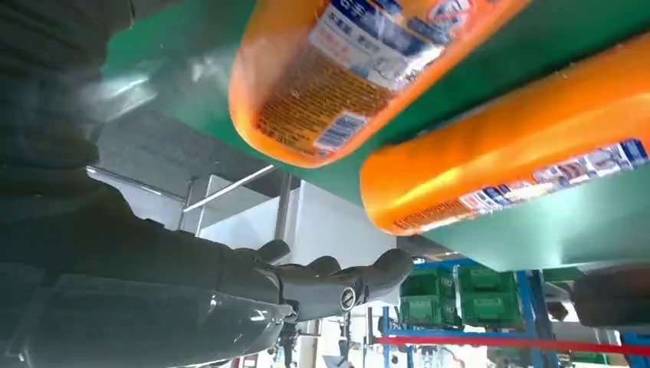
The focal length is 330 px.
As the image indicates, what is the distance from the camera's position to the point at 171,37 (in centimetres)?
20.4

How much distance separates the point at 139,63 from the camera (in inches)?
8.87

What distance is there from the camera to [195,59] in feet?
0.712

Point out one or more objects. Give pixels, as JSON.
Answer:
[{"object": "close-up label", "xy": [360, 69]}]

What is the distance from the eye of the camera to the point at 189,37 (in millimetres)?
202

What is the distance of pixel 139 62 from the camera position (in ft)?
0.739

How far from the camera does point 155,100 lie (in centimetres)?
26.0

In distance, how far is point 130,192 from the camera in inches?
77.50
